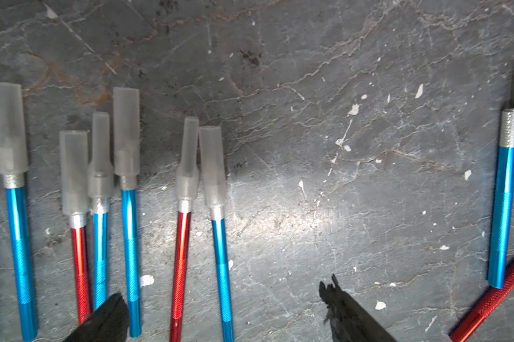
| jaws-to-slick protective caps seen at (x=125, y=129) translation | Left: 0.05 m / up: 0.05 m / forward: 0.06 m. |
| the carving knives seen at (x=130, y=250) horizontal offset from tool tip | Left: 0.06 m. |
| forward TCP travel left to the carving knives seen at (x=130, y=250) | 0.04 m. |
